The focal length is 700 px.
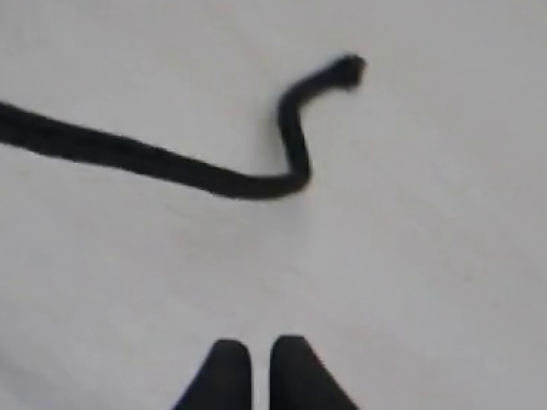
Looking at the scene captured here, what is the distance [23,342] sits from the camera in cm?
19.9

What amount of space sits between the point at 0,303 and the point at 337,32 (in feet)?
0.557

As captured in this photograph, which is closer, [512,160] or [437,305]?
[437,305]

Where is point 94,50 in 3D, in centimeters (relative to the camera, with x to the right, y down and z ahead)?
(-6.2, -5.3, 24.3)

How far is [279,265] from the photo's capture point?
0.789ft

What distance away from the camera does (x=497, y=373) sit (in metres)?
0.259

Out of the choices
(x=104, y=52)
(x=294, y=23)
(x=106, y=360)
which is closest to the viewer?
(x=106, y=360)

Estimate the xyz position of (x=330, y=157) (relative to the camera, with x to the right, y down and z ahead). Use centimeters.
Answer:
(2.1, -1.8, 26.6)

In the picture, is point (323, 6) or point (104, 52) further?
point (323, 6)

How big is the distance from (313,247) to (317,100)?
0.199 ft

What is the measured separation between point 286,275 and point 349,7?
12.3cm

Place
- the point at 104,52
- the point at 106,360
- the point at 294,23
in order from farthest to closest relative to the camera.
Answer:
the point at 294,23
the point at 104,52
the point at 106,360

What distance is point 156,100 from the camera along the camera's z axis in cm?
24.5

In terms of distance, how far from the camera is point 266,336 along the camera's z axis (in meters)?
0.229

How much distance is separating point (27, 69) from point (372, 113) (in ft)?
0.429

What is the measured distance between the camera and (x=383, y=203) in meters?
0.268

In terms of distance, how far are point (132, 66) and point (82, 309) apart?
0.089 m

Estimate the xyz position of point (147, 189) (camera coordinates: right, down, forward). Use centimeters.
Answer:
(-4.2, -0.5, 23.1)

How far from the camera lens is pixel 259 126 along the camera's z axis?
0.848 feet

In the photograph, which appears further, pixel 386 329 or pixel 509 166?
pixel 509 166

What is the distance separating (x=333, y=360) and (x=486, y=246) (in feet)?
0.277

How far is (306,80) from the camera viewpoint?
274 millimetres

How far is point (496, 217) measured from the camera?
0.942ft
